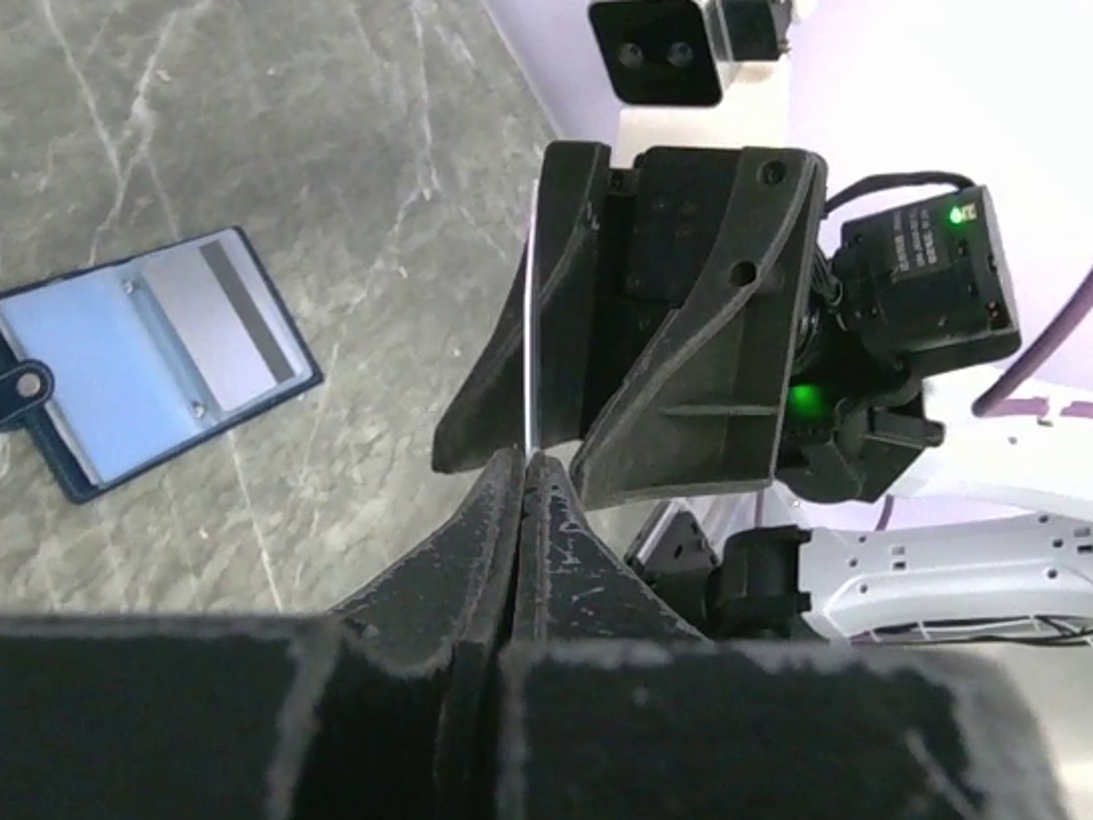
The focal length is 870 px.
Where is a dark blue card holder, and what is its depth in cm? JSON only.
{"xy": [147, 351], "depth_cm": 43.8}
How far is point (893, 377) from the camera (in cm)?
36.0
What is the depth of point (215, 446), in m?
0.460
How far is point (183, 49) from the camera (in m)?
0.517
